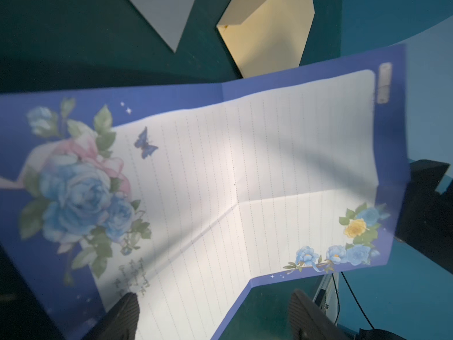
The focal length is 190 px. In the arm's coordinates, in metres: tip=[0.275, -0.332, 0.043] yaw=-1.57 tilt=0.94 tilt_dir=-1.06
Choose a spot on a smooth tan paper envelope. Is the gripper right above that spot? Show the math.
Smooth tan paper envelope: pixel (263, 26)
Where the gripper would land: (172, 271)
Offset right in the picture: about 0.096 m
Offset up in the picture: about 0.174 m
Picture right, in the arm's axes = (cos(yaw), sin(yaw)) = (cos(-1.57), sin(-1.57)) = (0.001, -1.000)
Picture up, in the arm's axes = (-sin(yaw), cos(yaw)) = (1.000, 0.001)
Move = offset right * picture right + offset up * picture up = 0.096 * (0.001, -1.000) + 0.174 * (1.000, 0.001) = (0.174, -0.096) m
New position = tip + move = (0.275, -0.332) + (0.174, -0.096) = (0.449, -0.428) m
Length of the move = sqrt(0.174^2 + (-0.096)^2) = 0.199 m
Lined up (within 0.02 m)? 0.199 >= 0.02, so no
